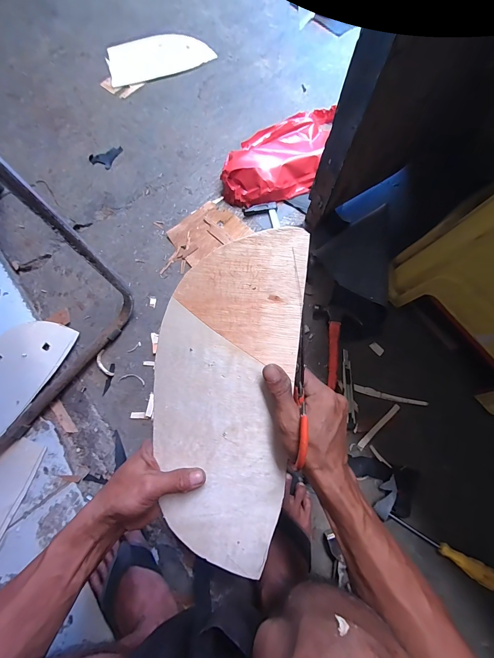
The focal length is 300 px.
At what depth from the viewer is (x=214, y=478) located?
35.4cm

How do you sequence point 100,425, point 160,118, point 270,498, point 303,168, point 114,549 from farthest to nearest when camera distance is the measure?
point 160,118 → point 303,168 → point 100,425 → point 114,549 → point 270,498

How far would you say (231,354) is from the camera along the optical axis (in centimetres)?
31.9

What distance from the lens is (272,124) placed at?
72.2 cm

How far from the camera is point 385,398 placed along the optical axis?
583 millimetres

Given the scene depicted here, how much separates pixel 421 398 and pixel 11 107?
1206mm

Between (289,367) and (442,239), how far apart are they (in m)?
0.365

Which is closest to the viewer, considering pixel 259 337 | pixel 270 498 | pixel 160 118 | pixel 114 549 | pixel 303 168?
pixel 259 337

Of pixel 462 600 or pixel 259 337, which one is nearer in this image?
pixel 259 337

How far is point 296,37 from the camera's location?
797 millimetres

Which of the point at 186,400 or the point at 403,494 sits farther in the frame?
the point at 403,494

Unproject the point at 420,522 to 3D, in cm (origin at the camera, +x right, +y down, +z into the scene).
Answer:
(31.7, 35.3, 53.9)

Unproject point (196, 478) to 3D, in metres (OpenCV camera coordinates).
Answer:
(-0.059, 0.174, 0.342)

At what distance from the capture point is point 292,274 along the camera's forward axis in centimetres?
30.1

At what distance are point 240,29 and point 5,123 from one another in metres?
0.674

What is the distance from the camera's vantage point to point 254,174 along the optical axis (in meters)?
0.643

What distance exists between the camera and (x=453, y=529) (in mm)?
546

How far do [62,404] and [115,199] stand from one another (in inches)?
18.57

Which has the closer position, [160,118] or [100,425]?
[100,425]

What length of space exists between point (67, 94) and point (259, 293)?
2.871 feet

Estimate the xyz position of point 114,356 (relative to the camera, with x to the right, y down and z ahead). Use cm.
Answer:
(-27.7, 5.7, 61.8)

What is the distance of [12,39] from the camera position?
0.804m

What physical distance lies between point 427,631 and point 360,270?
54.2 centimetres
